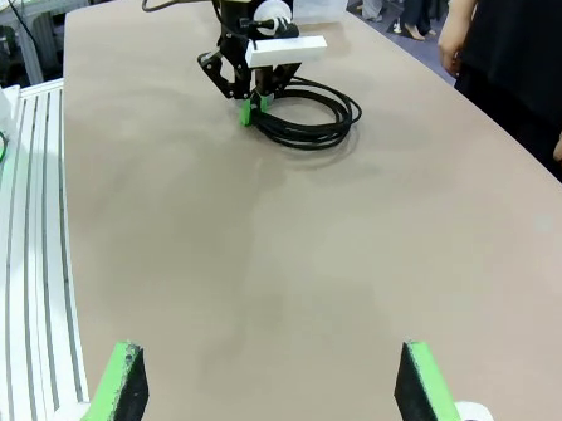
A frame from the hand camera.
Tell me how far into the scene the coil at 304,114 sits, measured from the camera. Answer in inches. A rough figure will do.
That's 24 in.
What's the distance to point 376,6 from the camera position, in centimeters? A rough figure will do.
Its depth is about 318 cm.
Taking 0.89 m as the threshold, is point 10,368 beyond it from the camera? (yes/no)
no
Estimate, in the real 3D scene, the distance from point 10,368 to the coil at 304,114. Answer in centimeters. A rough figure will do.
~51 cm
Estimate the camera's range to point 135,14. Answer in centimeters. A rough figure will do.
Somewhere near 92 cm.
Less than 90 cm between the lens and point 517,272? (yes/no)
yes
